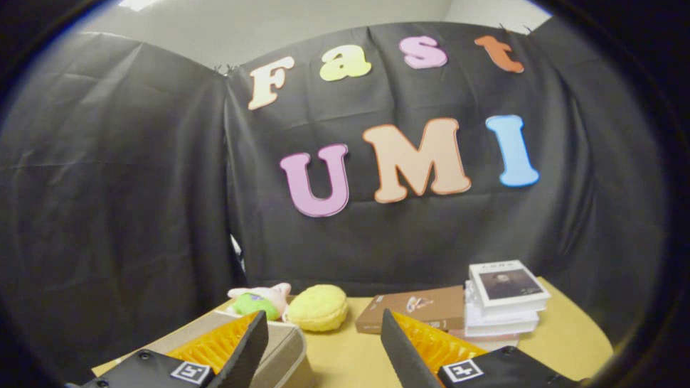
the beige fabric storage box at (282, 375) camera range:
21.9 cm
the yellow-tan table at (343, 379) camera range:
30.8 cm
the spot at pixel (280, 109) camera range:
101.5 cm
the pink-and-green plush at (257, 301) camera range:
53.7 cm
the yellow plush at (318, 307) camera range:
50.4 cm
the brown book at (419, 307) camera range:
48.0 cm
